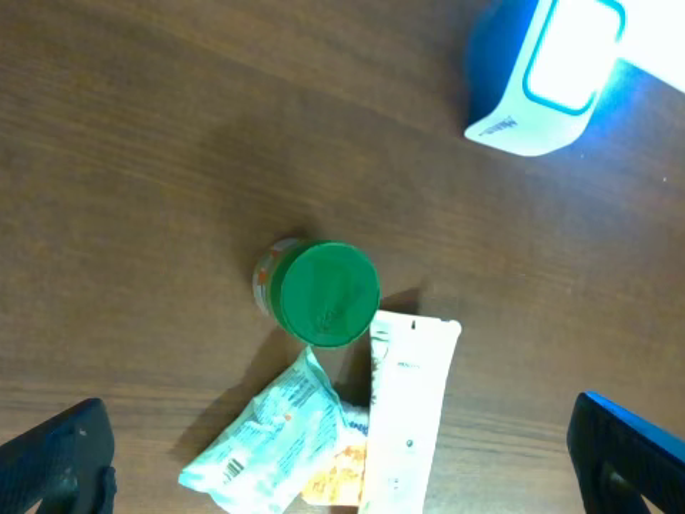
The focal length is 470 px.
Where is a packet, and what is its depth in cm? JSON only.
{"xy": [283, 440], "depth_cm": 33.2}
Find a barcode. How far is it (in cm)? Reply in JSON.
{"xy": [233, 470], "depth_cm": 32.8}
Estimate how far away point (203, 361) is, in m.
0.342
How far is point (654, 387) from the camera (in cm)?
53.8
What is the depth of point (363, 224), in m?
0.387
